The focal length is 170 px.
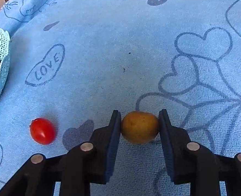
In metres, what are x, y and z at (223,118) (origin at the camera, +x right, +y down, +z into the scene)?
(0.089, 0.021, 0.128)

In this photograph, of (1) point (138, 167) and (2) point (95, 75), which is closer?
(1) point (138, 167)

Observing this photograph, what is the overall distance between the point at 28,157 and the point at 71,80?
0.352ft

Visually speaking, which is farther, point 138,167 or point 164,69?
point 164,69

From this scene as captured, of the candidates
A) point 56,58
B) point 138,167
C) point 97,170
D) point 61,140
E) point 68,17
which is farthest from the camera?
point 68,17

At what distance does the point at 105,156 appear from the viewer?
80 mm

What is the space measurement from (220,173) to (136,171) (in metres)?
0.074

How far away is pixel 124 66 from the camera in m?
0.193

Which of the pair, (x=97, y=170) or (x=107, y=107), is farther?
(x=107, y=107)

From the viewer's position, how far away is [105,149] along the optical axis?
0.277 ft

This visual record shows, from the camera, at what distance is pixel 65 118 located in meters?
0.173

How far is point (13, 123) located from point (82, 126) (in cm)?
10.5

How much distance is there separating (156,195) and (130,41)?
0.599 ft

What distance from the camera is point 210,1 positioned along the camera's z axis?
8.94 inches

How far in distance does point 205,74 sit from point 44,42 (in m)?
0.263

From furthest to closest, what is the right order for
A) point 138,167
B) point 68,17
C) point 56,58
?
point 68,17, point 56,58, point 138,167

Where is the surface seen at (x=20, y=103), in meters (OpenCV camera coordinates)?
(-0.136, 0.012, 0.201)

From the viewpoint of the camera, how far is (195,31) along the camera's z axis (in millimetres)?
192

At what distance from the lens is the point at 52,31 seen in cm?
28.3

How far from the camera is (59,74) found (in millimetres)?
214

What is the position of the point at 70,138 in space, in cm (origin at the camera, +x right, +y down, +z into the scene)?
(-5.0, 4.1, 15.8)

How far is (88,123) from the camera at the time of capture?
0.540ft
